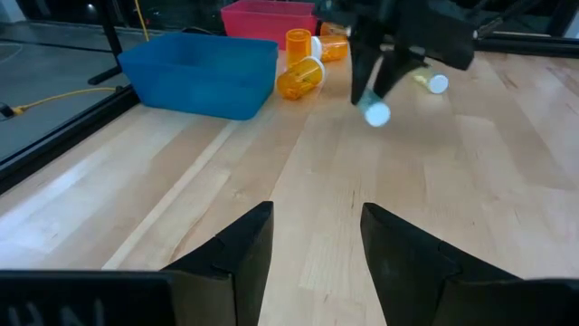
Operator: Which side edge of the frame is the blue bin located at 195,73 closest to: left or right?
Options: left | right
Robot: left
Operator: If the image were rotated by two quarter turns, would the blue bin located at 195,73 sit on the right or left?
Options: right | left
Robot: right
